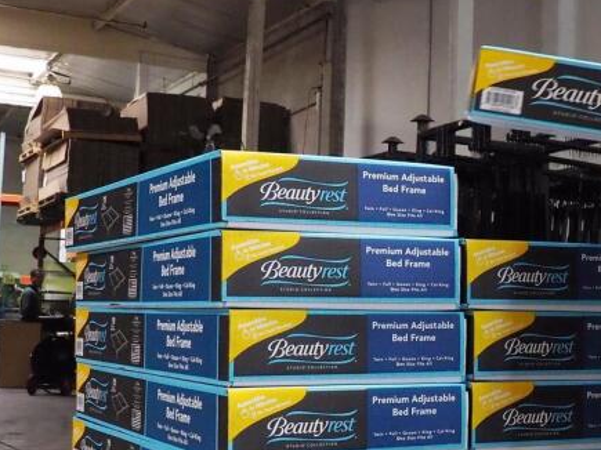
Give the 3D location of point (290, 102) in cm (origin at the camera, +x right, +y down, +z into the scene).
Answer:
(-12, -169, 1638)

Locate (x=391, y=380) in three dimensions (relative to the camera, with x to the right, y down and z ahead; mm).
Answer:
(176, 297, 2271)

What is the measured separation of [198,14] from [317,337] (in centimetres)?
1476

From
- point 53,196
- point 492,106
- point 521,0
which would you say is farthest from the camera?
point 53,196

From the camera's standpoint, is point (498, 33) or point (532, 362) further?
point (498, 33)

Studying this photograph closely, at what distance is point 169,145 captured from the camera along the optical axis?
14.7m

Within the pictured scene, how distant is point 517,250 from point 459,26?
801cm

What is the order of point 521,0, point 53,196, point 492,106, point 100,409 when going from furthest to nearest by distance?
point 53,196, point 521,0, point 100,409, point 492,106

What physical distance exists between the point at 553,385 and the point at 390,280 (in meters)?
0.41

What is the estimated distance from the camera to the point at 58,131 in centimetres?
1457

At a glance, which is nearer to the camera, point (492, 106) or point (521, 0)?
point (492, 106)

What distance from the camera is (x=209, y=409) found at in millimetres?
2228

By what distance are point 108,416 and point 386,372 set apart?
0.91 meters

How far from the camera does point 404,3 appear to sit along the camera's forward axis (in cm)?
1314

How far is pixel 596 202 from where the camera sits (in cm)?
341

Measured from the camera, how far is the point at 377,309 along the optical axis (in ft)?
7.45

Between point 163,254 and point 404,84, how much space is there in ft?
35.1

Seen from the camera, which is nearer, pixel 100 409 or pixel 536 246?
pixel 536 246

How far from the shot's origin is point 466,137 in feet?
10.7

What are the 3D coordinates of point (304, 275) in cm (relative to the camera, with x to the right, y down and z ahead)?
(1, 9, 222)

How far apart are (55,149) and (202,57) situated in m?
3.81

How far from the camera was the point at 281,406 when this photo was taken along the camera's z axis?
2.19m

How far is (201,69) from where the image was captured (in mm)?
18173
